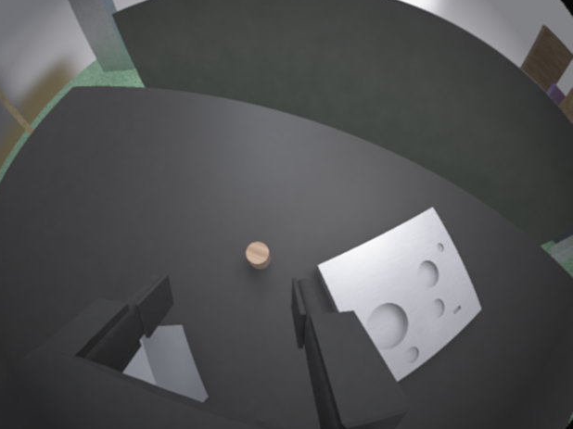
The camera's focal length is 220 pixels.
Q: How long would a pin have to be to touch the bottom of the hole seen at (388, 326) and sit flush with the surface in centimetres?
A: 0.9
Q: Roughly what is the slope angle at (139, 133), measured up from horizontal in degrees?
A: 0
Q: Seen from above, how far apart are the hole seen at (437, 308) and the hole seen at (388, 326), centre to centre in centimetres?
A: 6.4
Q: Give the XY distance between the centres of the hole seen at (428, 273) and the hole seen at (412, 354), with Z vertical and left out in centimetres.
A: 8.7
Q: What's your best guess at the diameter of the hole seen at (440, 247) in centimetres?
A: 1.1
